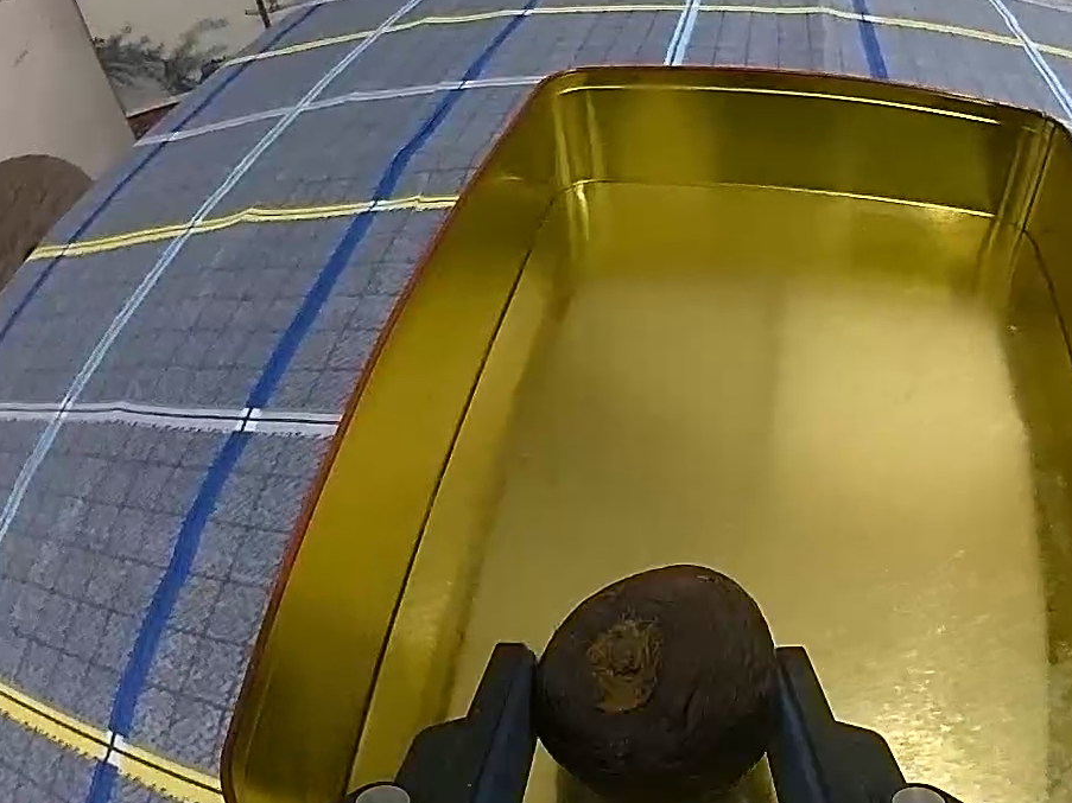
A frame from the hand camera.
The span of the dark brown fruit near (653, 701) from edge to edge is 1.5in.
